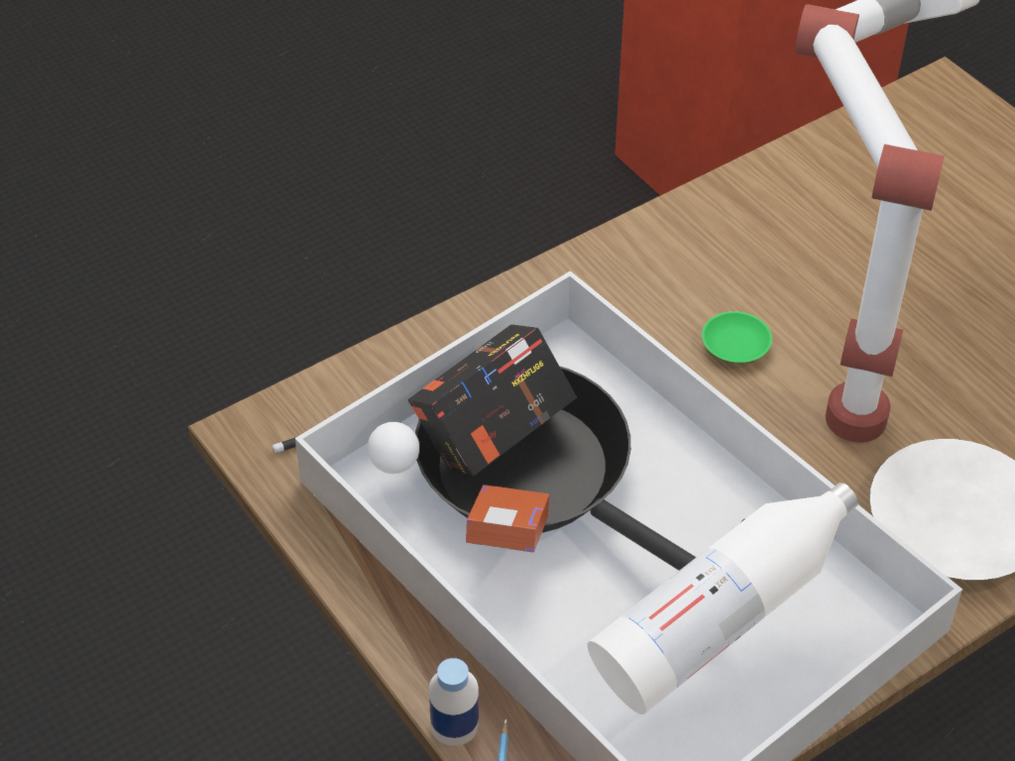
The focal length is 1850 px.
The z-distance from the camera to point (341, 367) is 2.19 m.
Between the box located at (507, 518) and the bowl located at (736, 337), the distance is 0.45 m.
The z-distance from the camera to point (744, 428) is 2.05 m.
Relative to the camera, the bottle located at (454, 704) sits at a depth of 1.79 m.
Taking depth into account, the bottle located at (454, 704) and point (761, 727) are 0.31 m apart.
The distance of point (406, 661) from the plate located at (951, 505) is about 0.63 m.
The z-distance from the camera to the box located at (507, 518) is 1.92 m.
